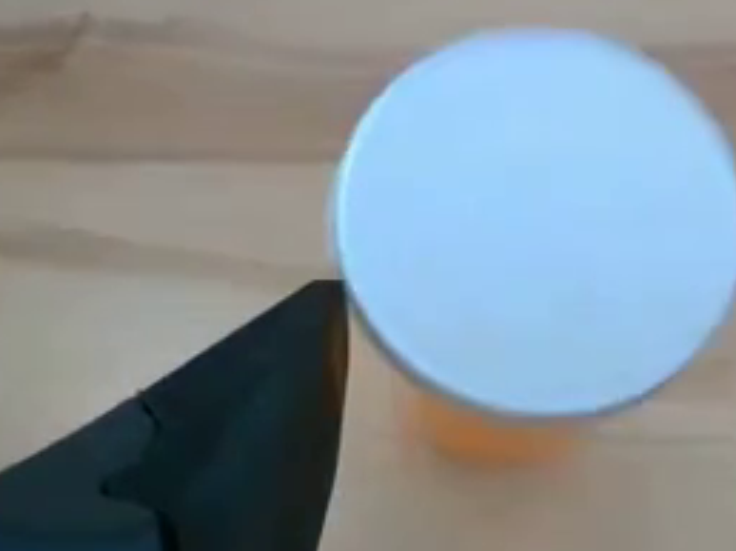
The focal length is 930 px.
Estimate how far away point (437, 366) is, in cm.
10.1
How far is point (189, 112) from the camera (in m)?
0.187
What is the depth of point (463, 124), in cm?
11.6
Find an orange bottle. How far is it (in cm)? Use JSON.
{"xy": [537, 252], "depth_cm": 10.9}
